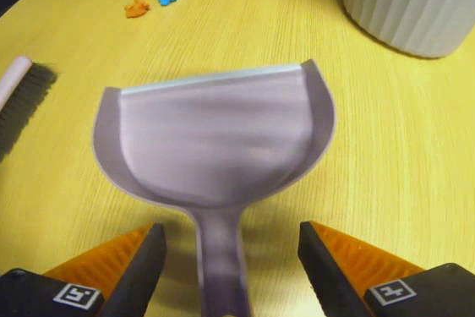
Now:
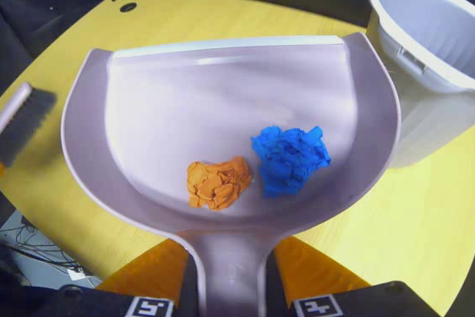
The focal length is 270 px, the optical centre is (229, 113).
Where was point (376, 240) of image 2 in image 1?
[457, 117]
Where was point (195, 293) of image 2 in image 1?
on the gripper
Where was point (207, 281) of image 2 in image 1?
on the gripper
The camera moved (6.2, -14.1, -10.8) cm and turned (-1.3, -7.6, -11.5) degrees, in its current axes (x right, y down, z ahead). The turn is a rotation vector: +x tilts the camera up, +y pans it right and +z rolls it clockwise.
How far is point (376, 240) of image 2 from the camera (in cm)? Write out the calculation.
Same point in image 1: (457, 117)
Lens distortion: too large to triangulate
Depth by eye ≈ 28.4 cm
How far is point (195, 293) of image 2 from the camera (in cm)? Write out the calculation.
Same point in image 1: it moves with the camera, so can't triangulate
Depth by eye ≈ 7.6 cm
